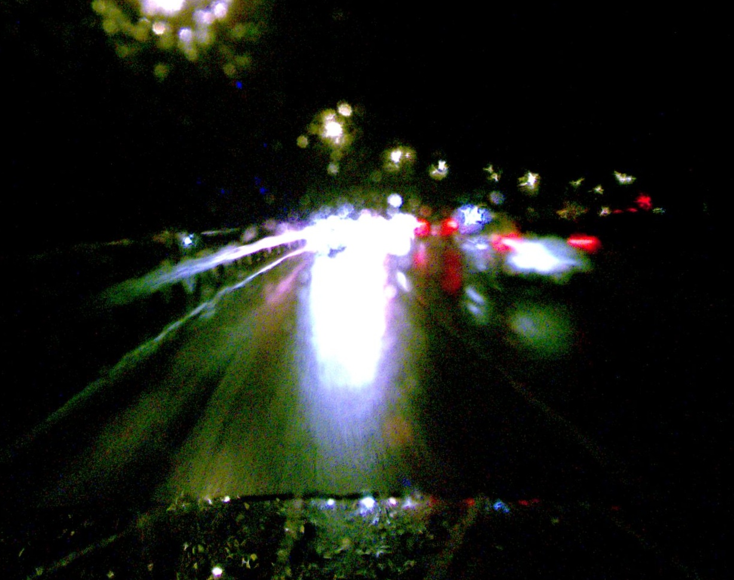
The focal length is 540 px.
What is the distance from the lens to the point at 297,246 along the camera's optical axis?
26.2 metres

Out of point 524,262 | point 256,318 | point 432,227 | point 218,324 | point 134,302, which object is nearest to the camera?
point 134,302

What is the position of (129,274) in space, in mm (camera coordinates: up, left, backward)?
(376, 6514, -14422)

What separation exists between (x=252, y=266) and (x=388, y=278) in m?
5.09

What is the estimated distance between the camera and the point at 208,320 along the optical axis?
28.9ft

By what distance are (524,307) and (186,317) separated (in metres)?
5.72

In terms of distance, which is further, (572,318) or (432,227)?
(432,227)

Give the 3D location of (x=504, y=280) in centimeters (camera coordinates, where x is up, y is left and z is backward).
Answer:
(19, -247, -1029)

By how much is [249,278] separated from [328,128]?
31293 mm

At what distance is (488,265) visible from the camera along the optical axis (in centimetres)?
1138

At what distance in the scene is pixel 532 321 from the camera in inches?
378

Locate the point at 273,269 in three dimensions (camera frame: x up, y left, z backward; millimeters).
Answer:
(627, 2877, -16786)

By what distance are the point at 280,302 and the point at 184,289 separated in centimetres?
200

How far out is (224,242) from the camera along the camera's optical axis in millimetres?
23988

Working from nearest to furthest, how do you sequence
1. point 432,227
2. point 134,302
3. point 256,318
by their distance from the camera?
point 134,302
point 256,318
point 432,227

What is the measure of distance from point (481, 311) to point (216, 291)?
5632 mm

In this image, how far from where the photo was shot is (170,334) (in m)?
7.64

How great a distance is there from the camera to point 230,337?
25.6ft

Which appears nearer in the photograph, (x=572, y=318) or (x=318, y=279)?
(x=572, y=318)

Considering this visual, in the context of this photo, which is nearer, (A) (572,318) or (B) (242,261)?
(A) (572,318)

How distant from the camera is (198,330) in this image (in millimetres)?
7959

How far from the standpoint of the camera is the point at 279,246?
22736 millimetres

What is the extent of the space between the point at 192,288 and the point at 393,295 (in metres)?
4.51
